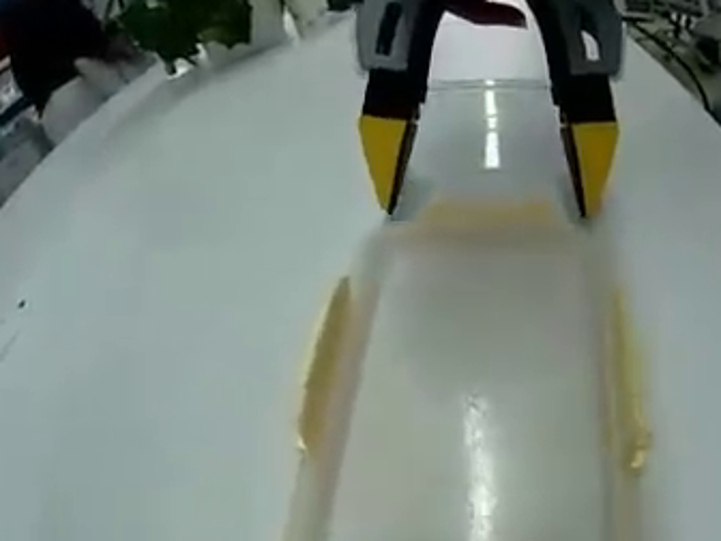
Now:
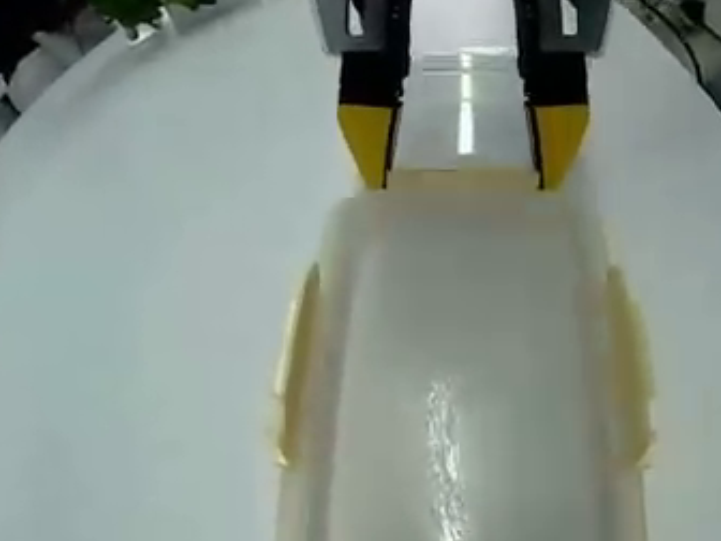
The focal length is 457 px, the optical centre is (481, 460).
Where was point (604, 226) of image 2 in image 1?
[620, 248]
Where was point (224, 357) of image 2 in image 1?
[253, 360]
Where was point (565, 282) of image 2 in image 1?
[582, 297]
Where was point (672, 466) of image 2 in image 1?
[688, 471]
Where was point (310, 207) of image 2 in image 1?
[342, 228]
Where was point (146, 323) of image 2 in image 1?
[181, 327]
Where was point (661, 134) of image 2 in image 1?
[677, 164]
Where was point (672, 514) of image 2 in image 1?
[689, 518]
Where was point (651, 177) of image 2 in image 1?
[666, 203]
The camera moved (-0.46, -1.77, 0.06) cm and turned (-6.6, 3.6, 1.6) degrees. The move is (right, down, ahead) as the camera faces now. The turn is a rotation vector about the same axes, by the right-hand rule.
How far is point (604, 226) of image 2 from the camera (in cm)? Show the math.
In image 1: (620, 248)
Lens distortion: too large to triangulate
Estimated depth: about 18.2 cm
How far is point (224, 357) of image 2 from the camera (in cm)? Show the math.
In image 1: (253, 360)
Lens distortion: too large to triangulate
Estimated depth: about 16.4 cm
